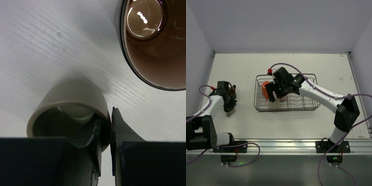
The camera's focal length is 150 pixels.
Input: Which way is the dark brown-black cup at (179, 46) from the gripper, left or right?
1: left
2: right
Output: 2
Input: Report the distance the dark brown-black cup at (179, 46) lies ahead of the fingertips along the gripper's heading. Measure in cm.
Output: 1.7 cm
